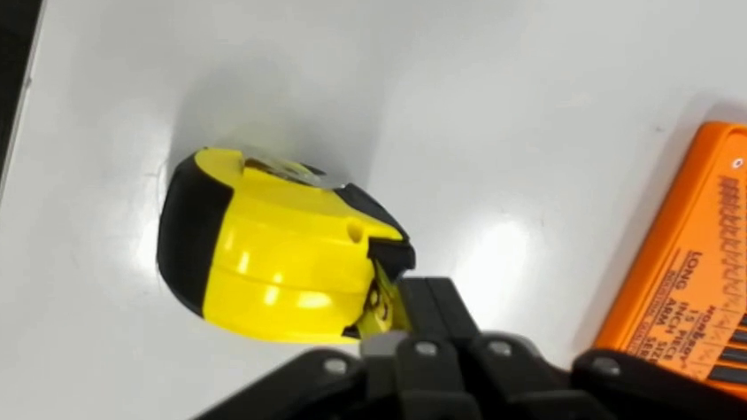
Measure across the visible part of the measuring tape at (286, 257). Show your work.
True span ≈ 6.4 cm
Edges: (265, 340), (303, 165)
Span in pixels = √((303 − 265)² + (340 − 165)²) = 179 px
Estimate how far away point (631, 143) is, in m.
0.285
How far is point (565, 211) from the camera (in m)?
0.294
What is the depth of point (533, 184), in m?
0.286
